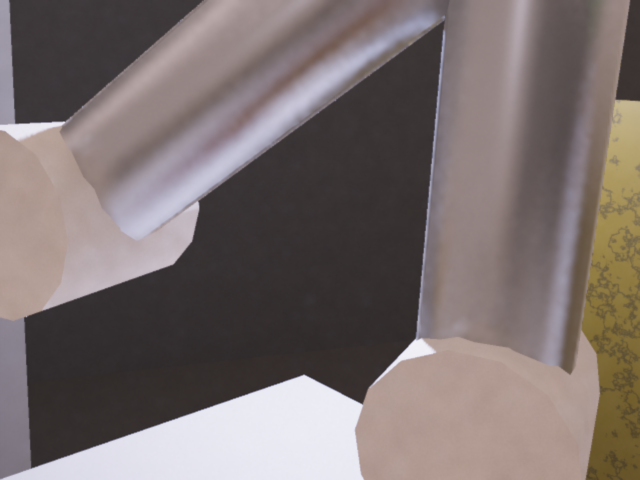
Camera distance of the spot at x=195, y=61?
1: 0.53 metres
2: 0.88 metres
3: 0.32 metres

3

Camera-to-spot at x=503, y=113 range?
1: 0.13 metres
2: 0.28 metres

2

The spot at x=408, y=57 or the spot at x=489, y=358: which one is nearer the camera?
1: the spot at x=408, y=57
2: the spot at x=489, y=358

2

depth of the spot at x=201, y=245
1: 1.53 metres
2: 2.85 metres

2

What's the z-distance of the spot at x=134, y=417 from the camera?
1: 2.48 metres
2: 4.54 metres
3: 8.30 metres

1

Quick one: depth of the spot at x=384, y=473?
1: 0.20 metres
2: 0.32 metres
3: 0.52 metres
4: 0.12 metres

2

